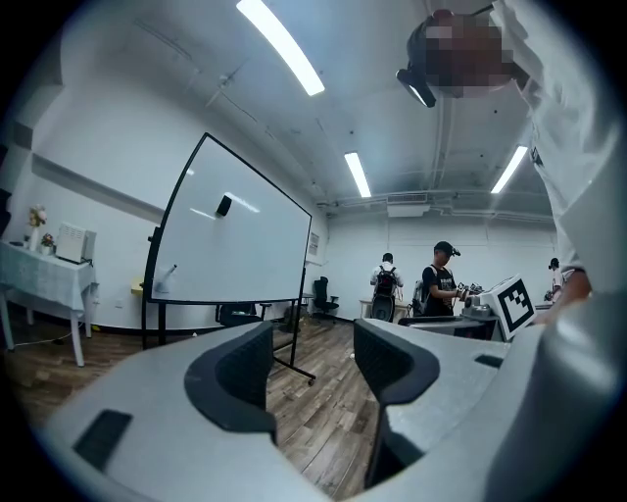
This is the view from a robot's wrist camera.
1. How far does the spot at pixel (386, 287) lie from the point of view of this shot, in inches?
Approximately 90.5 in
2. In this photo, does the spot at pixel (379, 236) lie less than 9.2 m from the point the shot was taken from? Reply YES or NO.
YES
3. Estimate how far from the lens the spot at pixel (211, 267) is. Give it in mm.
Approximately 705 mm
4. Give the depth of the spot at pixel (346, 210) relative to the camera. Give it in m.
Approximately 4.424 m
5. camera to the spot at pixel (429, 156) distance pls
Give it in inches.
Approximately 82.4 in
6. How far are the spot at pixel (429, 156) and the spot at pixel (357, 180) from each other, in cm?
Approximately 152.8 cm
